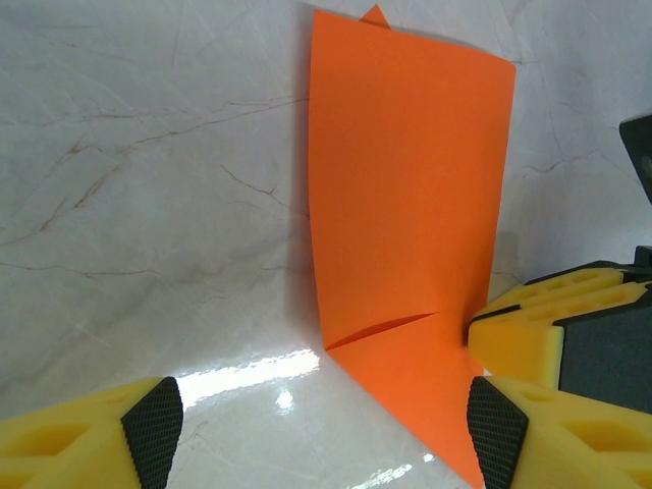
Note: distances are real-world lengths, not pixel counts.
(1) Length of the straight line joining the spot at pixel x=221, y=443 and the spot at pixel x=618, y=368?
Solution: about 13.0 cm
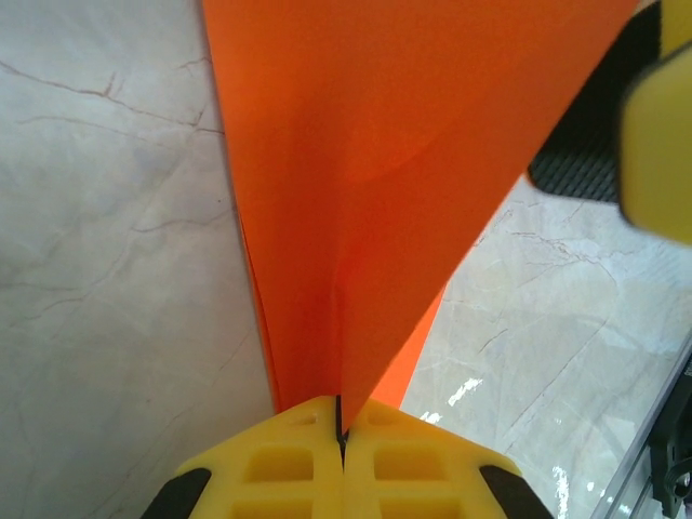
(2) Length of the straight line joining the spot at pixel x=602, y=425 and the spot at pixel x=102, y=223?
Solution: about 24.9 cm
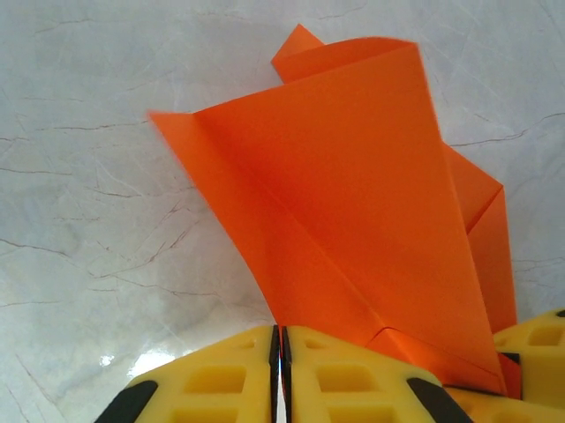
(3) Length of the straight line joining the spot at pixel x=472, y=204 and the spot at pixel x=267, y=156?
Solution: about 8.3 cm
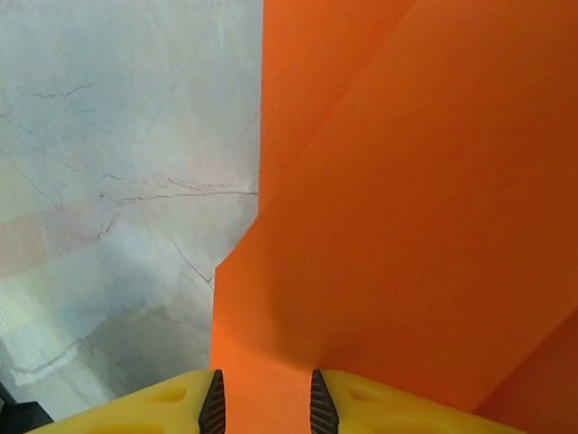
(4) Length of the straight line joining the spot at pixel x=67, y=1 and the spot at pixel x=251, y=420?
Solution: about 11.6 cm
